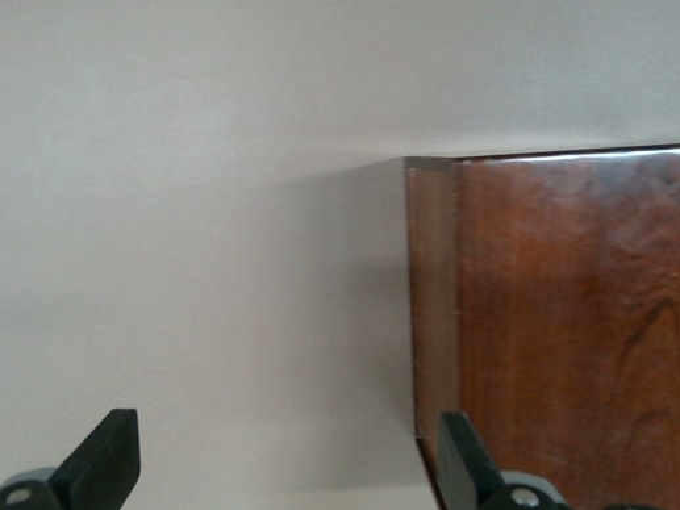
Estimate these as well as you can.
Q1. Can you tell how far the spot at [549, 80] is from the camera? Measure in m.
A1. Around 0.561 m.

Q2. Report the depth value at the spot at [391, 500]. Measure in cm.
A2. I'd say 64.9 cm.

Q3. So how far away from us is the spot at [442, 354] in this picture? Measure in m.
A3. Roughly 0.440 m from the viewpoint.

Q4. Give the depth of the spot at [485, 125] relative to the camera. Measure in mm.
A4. The spot at [485, 125] sits about 567 mm away.

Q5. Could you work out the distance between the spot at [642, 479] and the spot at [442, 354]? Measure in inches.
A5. approx 7.2 in

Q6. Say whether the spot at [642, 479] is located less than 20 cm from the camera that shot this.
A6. no

